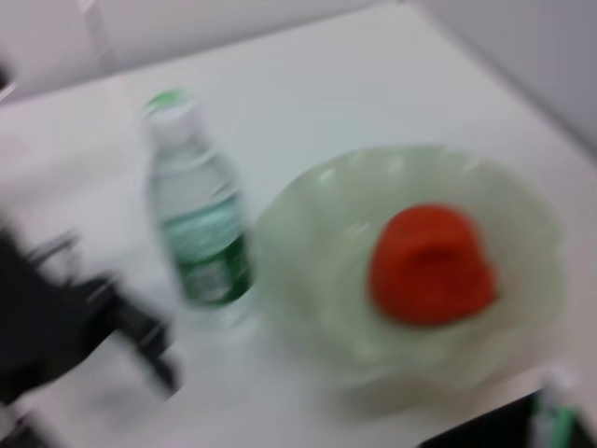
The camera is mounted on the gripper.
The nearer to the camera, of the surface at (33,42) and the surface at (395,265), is the surface at (395,265).
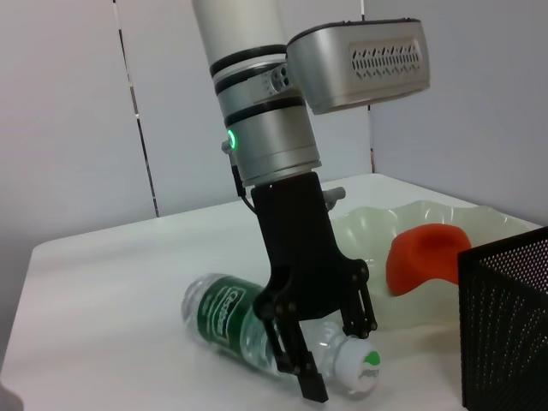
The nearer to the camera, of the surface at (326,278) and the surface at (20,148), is the surface at (326,278).
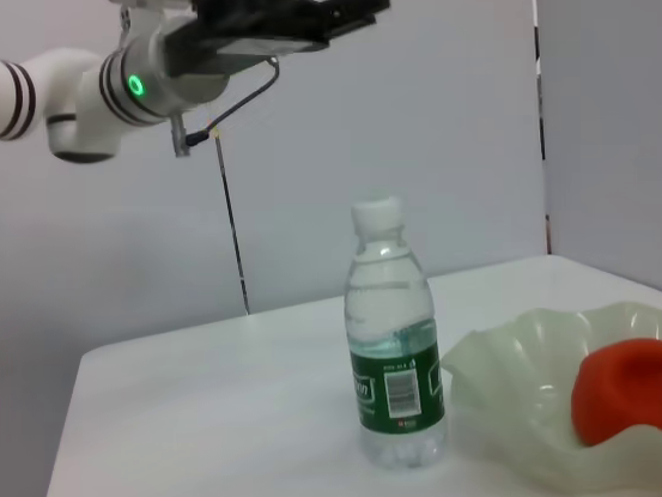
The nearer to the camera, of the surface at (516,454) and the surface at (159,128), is the surface at (516,454).
